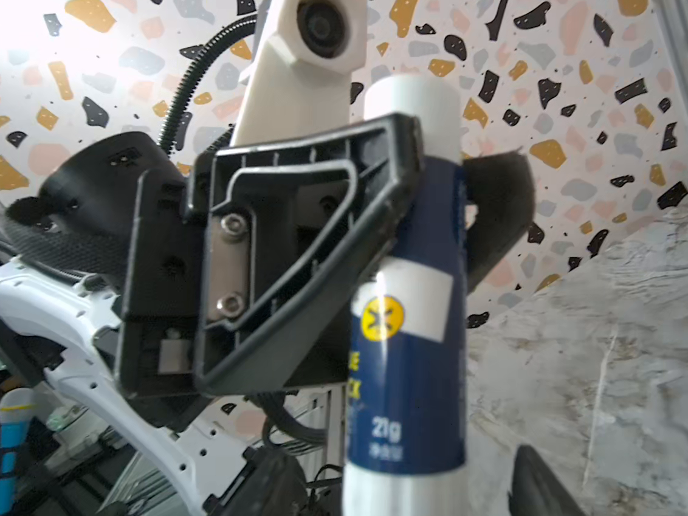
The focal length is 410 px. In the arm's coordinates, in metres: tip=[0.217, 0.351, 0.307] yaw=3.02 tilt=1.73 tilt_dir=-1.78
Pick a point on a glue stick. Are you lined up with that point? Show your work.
Glue stick: at (405, 366)
Going straight down, the gripper lands at: (396, 467)
Gap right in the picture ≈ 0.015 m
Gap up in the picture ≈ -0.007 m, after correcting for the viewing angle (in raw pixels, the point is above the landing spot)
Picture right, in the arm's axes = (cos(yaw), sin(yaw)) = (cos(3.02), sin(3.02)) = (-0.993, 0.121)
Picture up, in the arm's axes = (-sin(yaw), cos(yaw)) = (-0.121, -0.993)
Move = gap right × picture right + gap up × picture up = 0.015 × (-0.993, 0.121) + (-0.007) × (-0.121, -0.993) = (-0.014, 0.009) m
Target = tip + move = (0.217, 0.351) + (-0.014, 0.009) = (0.203, 0.360) m
Distance to move = √((-0.014)² + 0.009²) = 0.017 m
Lined up (within 0.02 m)? 0.017 < 0.02, so yes
